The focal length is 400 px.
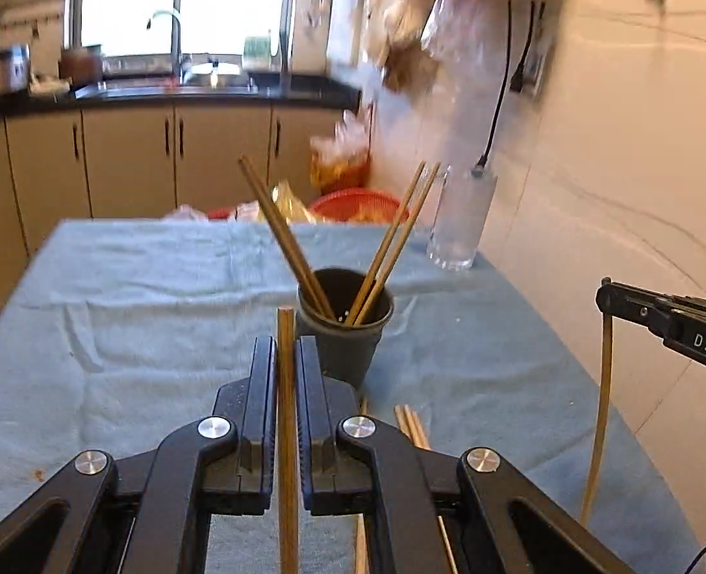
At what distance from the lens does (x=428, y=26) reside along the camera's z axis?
0.676 meters

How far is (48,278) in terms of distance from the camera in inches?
15.83

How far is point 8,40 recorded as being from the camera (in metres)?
1.123

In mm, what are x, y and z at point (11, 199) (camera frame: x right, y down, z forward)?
(-1368, -326, 1153)

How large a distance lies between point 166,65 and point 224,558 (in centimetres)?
202.5

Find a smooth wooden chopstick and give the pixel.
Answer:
(286,436)

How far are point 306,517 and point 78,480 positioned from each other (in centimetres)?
25.6

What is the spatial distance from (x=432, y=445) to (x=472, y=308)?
24.3cm

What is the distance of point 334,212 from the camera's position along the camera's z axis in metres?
1.094

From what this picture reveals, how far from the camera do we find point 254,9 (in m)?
1.627

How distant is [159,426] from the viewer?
296mm

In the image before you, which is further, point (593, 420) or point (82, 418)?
point (593, 420)

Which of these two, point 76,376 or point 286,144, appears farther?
point 286,144

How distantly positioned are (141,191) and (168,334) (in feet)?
4.088

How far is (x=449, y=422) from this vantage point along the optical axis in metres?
0.369

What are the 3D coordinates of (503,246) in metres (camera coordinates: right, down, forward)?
(0.314, -0.077, 0.786)

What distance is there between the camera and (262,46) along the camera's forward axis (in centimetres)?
169.4

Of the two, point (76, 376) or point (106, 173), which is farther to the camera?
point (106, 173)

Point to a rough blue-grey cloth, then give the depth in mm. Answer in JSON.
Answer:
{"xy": [160, 306], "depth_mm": 419}
